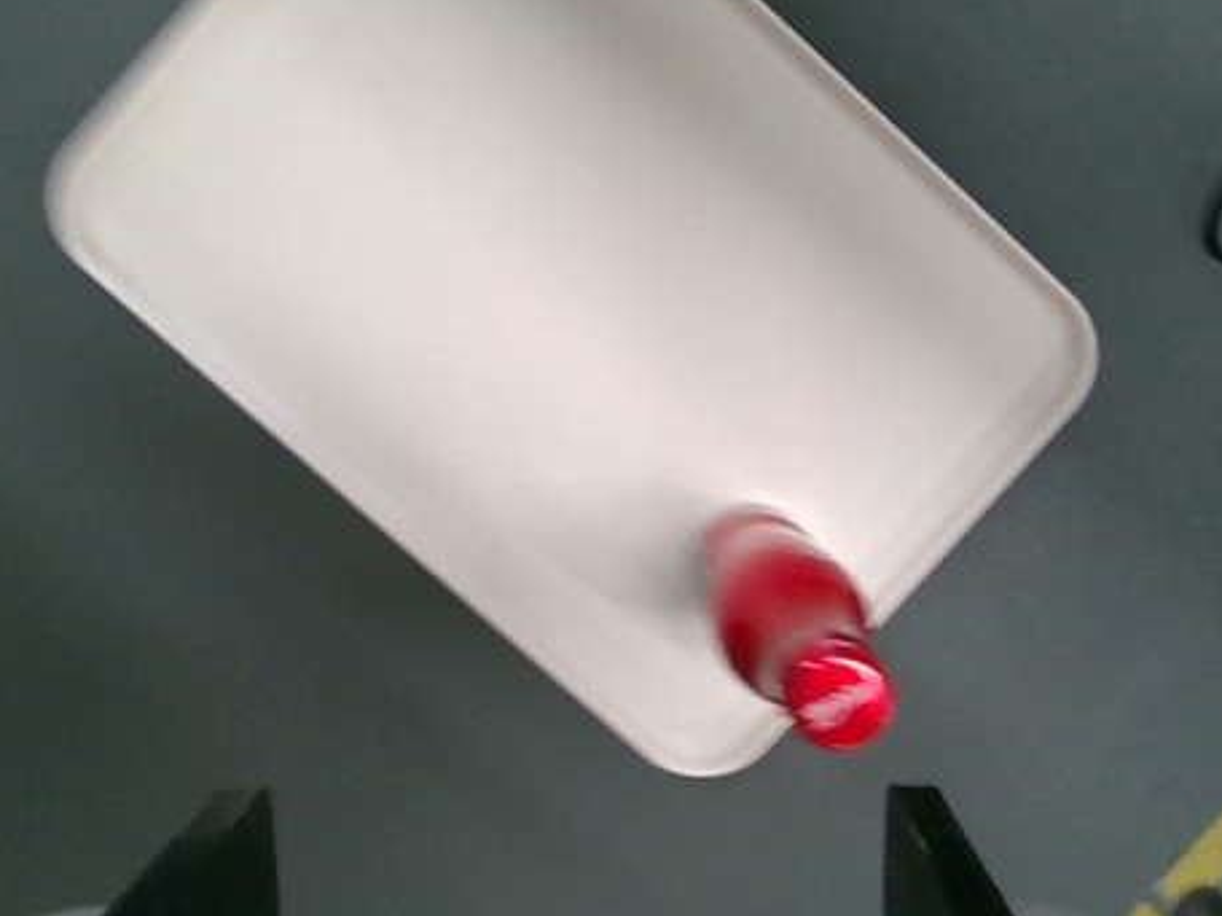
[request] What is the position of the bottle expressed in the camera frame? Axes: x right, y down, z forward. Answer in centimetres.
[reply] (4.8, 5.3, 33.2)
